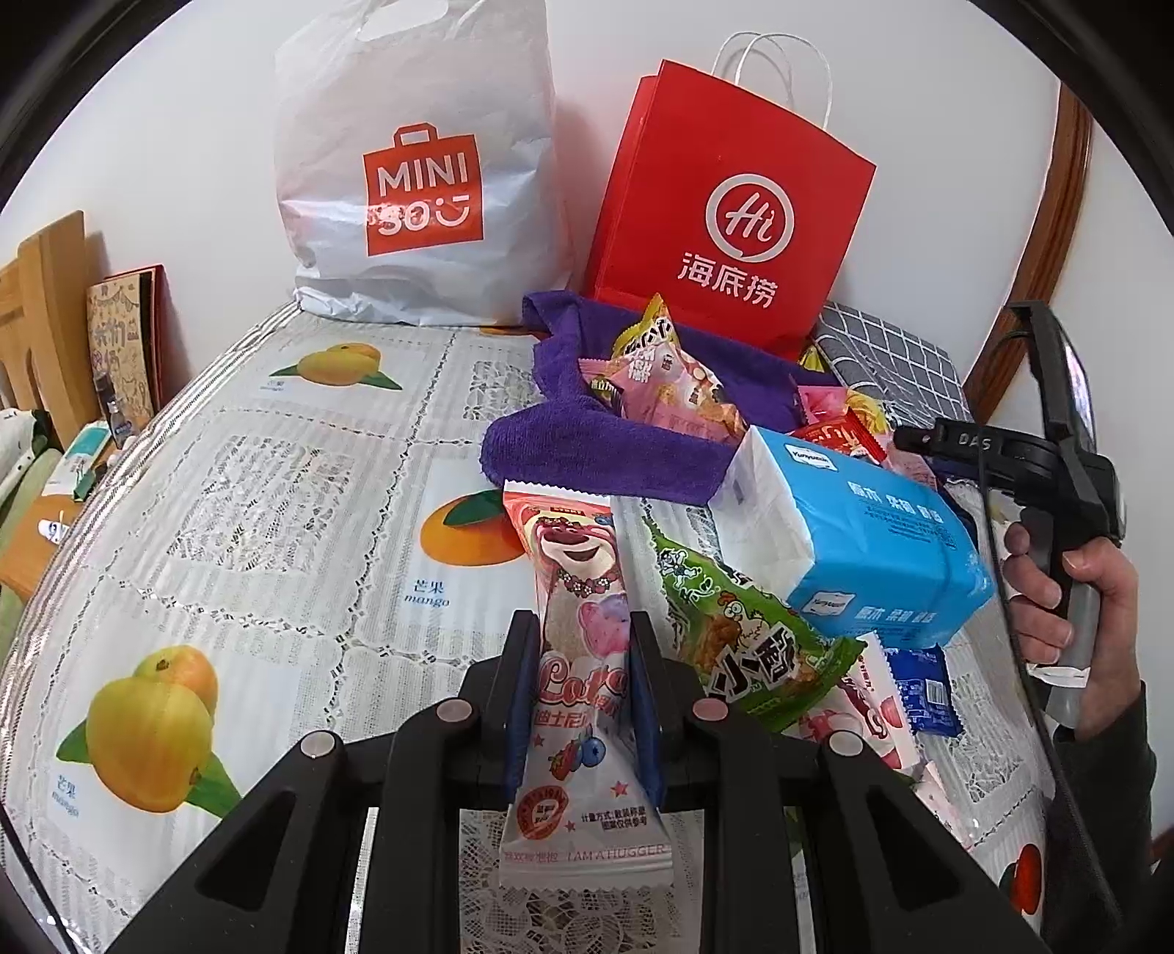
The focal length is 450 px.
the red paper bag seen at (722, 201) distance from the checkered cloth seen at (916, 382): 37.7 centimetres
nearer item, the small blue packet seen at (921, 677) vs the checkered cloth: the small blue packet
